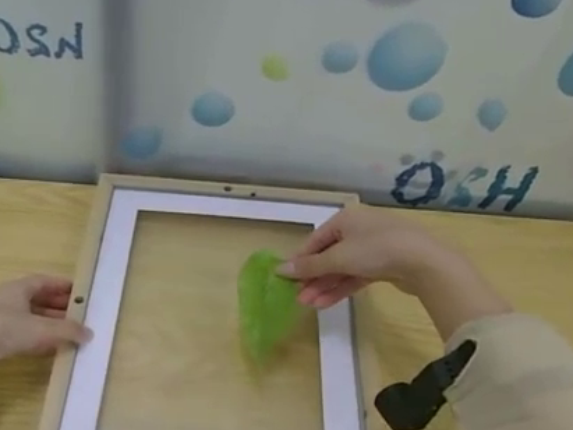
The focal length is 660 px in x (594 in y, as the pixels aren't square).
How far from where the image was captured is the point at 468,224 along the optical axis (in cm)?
69.0

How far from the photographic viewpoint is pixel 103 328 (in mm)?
489

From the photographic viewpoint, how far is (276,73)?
0.591 meters

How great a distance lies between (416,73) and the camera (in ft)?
1.946

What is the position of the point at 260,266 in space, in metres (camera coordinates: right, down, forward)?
(-0.019, 0.042, 0.501)

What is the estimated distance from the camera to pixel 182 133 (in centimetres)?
62.4

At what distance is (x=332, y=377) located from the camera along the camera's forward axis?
19.41 inches

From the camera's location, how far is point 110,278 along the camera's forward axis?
52.3cm

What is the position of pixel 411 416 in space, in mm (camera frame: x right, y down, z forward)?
(74, 133, 399)

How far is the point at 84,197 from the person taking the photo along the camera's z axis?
624 millimetres

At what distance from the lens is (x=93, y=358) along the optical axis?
0.467 m

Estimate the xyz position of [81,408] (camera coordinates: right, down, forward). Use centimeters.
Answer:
(-14.2, 15.1, 43.7)
